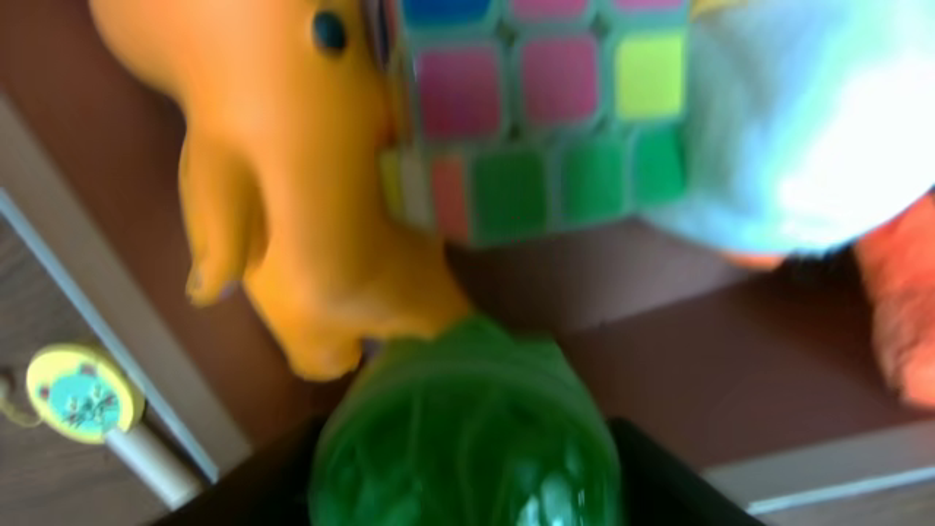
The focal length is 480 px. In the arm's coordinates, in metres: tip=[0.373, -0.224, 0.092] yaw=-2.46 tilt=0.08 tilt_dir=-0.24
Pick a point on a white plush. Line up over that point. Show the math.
White plush: pixel (818, 117)
Where the gripper would land: (480, 257)
Offset right in the picture ≈ 0.063 m
Offset up in the picture ≈ 0.060 m
Picture right, in the arm's axes = (cos(yaw), sin(yaw)) = (cos(-2.46), sin(-2.46)) = (-0.777, -0.630)
Picture up, in the arm's axes = (-sin(yaw), cos(yaw)) = (0.630, -0.777)
Move = offset right × picture right + offset up × picture up = 0.063 × (-0.777, -0.630) + 0.060 × (0.630, -0.777) = (-0.011, -0.086) m
Target = tip + move = (0.373, -0.224) + (-0.011, -0.086) = (0.362, -0.310) m
Distance to move = √((-0.011)² + (-0.086)²) = 0.087 m
Lined up before the move (within 0.02 m)? 0.087 ≥ 0.02, so no
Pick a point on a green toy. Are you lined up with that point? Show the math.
Green toy: pixel (460, 425)
Where the gripper would land: (480, 257)
Offset right in the picture ≈ 0.000 m
Offset up in the picture ≈ 0.017 m, ignoring height (the point only appears below the landing spot because of the viewpoint)
Picture right, in the arm's axes = (cos(yaw), sin(yaw)) = (cos(-2.46), sin(-2.46)) = (-0.777, -0.630)
Picture up, in the arm's axes = (-sin(yaw), cos(yaw)) = (0.630, -0.777)
Move = offset right × picture right + offset up × picture up = 0.000 × (-0.777, -0.630) + 0.017 × (0.630, -0.777) = (0.011, -0.013) m
Target = tip + move = (0.373, -0.224) + (0.011, -0.013) = (0.384, -0.237) m
Distance to move = √(0.011² + (-0.013)²) = 0.017 m
Lined up (within 0.02 m)? 0.017 < 0.02, so yes
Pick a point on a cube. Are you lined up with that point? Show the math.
Cube: pixel (541, 117)
Where the gripper would land: (480, 257)
Offset right in the picture ≈ 0.012 m
Offset up in the picture ≈ 0.060 m
Picture right, in the arm's axes = (cos(yaw), sin(yaw)) = (cos(-2.46), sin(-2.46)) = (-0.777, -0.630)
Picture up, in the arm's axes = (-sin(yaw), cos(yaw)) = (0.630, -0.777)
Move = offset right × picture right + offset up × picture up = 0.012 × (-0.777, -0.630) + 0.060 × (0.630, -0.777) = (0.028, -0.054) m
Target = tip + move = (0.373, -0.224) + (0.028, -0.054) = (0.401, -0.278) m
Distance to move = √(0.028² + (-0.054)²) = 0.061 m
Lined up (within 0.02 m)? 0.061 ≥ 0.02, so no
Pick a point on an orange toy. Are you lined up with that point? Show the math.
Orange toy: pixel (294, 192)
Where the gripper would land: (480, 257)
Offset right in the picture ≈ -0.043 m
Offset up in the picture ≈ 0.040 m
Picture right, in the arm's axes = (cos(yaw), sin(yaw)) = (cos(-2.46), sin(-2.46)) = (-0.777, -0.630)
Picture up, in the arm's axes = (-sin(yaw), cos(yaw)) = (0.630, -0.777)
Move = offset right × picture right + offset up × picture up = -0.043 × (-0.777, -0.630) + 0.040 × (0.630, -0.777) = (0.059, -0.004) m
Target = tip + move = (0.373, -0.224) + (0.059, -0.004) = (0.432, -0.228) m
Distance to move = √(0.059² + (-0.004)²) = 0.059 m
Lined up (within 0.02 m)? 0.059 ≥ 0.02, so no
